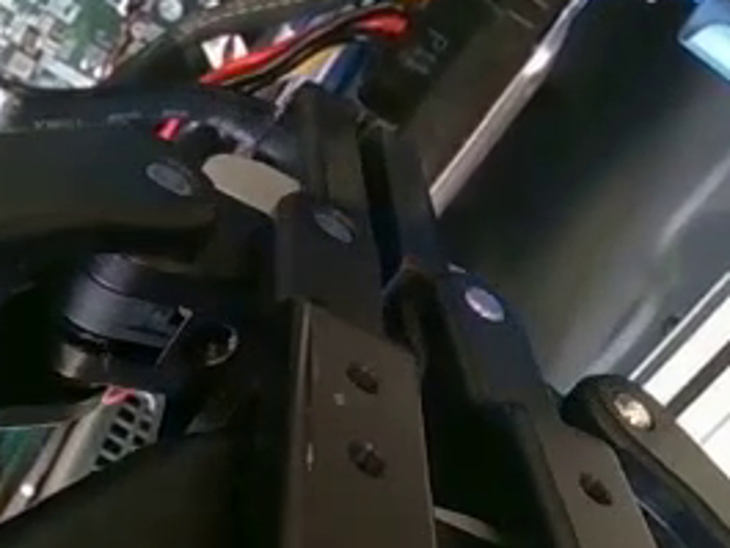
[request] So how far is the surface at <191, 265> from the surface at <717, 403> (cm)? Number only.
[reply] 29.9
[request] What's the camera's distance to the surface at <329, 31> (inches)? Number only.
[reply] 6.2
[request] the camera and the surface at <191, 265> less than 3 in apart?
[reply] no
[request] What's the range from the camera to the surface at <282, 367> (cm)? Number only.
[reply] 9.3
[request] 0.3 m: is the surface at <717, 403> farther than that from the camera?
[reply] yes
